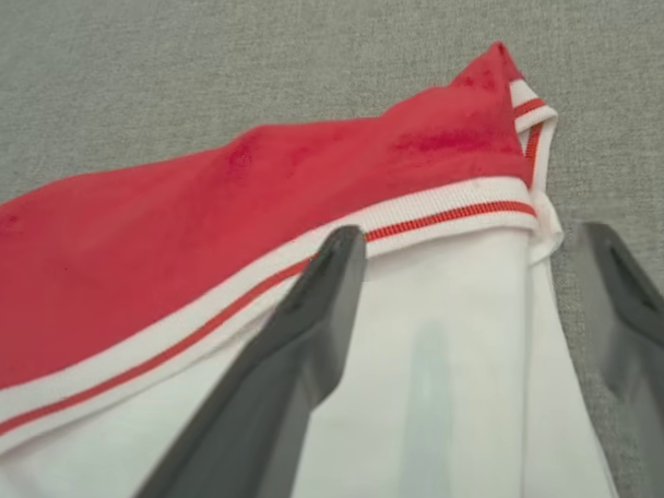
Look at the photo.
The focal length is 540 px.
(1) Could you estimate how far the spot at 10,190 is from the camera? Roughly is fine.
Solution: 24cm.
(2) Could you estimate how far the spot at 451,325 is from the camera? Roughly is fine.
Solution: 15cm.
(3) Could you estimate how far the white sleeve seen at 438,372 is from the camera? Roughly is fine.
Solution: 15cm.
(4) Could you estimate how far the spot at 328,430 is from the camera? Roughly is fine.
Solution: 16cm.
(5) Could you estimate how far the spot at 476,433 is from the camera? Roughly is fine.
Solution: 14cm.
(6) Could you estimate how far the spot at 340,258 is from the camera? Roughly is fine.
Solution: 10cm.
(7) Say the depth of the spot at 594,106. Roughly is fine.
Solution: 16cm.
